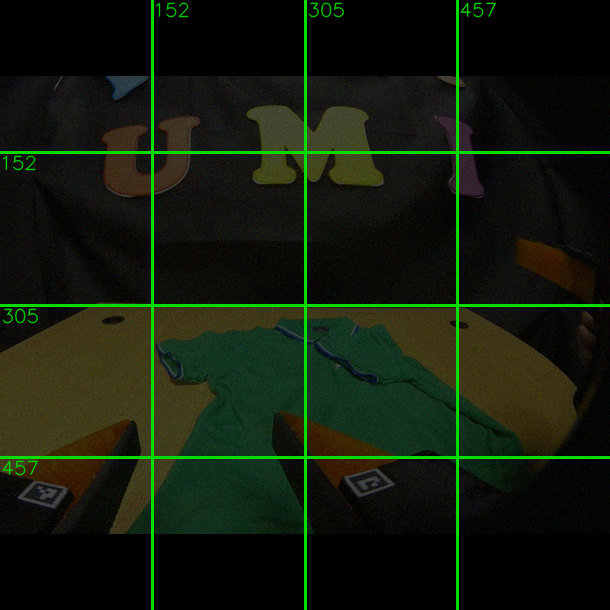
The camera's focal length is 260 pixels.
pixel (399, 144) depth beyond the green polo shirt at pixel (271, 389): 22.2 cm
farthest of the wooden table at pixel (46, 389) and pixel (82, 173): pixel (82, 173)
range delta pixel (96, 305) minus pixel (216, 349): 15.6 cm
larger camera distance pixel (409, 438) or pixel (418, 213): pixel (418, 213)
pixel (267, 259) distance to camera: 60.5 cm
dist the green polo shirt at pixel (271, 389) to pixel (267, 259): 39.3 cm
